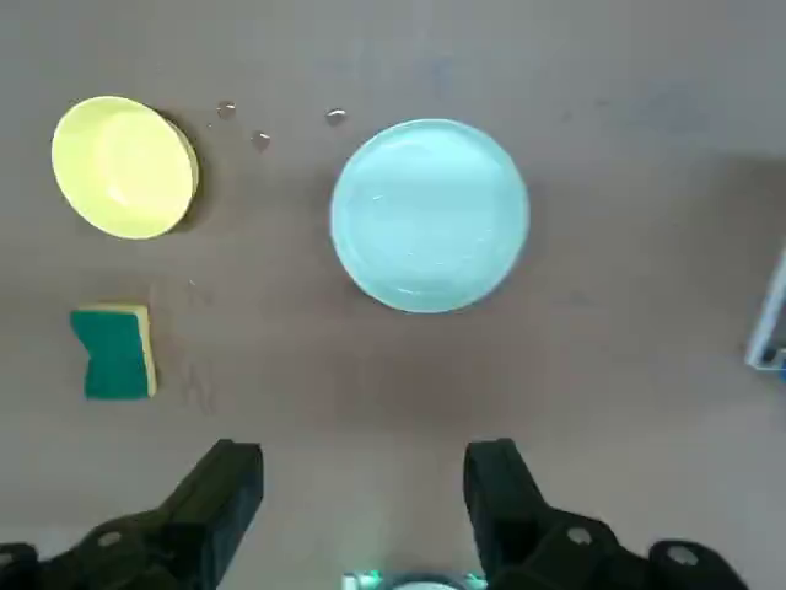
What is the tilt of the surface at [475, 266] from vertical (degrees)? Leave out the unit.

75

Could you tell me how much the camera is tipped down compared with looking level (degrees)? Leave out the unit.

69

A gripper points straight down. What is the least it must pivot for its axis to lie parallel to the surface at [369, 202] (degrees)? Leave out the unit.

84

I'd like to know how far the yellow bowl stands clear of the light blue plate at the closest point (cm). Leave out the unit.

11.8

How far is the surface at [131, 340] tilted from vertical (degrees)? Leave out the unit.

89

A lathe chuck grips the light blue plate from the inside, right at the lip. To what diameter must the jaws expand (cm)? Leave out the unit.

17.1

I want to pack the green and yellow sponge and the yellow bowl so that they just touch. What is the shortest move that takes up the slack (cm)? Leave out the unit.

8.3

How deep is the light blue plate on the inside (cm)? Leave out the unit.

1.2

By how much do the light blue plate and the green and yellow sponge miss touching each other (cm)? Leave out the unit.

20.8

